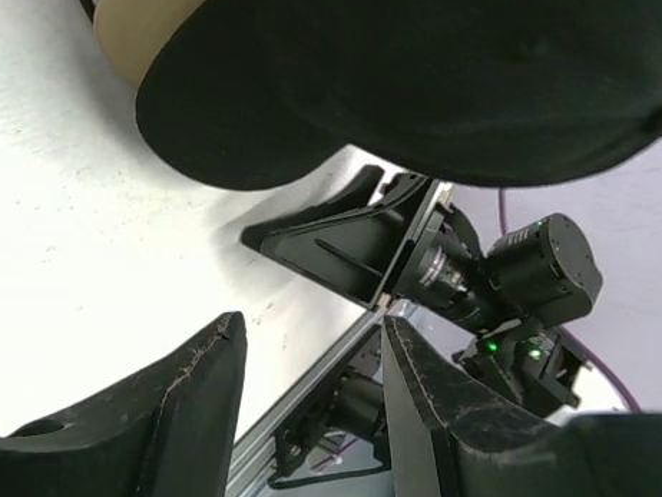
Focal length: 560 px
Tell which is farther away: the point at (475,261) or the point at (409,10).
the point at (475,261)
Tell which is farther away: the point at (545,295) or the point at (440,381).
the point at (545,295)
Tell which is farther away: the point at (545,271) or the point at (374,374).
the point at (374,374)
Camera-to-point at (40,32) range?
roughly 0.231 meters
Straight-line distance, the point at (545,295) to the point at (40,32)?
roughly 0.335 meters
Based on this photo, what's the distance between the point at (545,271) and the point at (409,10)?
roughly 0.274 meters
